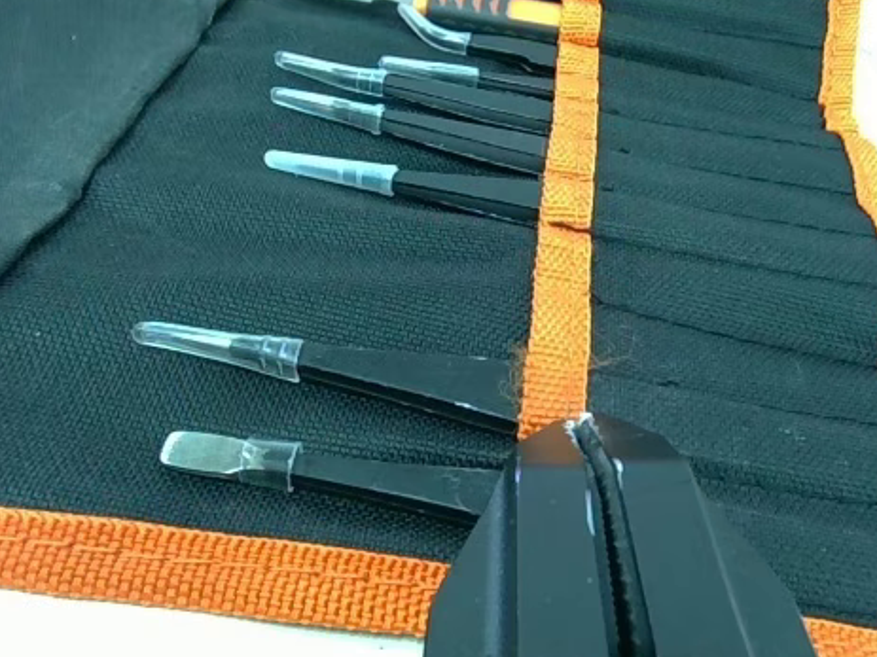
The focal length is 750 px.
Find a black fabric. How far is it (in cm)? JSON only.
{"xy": [745, 300], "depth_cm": 13.1}
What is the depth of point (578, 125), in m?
0.16
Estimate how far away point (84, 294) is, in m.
0.12
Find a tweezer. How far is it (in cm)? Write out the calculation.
Location: (518, 150)
Edges: (274, 90), (544, 157)
Apparent span = √((544 - 274)² + (157 - 90)²) = 278 px
Physical span ≈ 5.8 cm
Distance = focal length · physical span / apparent span = 750 · 5.8 / 278 = 15.6 cm
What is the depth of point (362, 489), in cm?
10.1
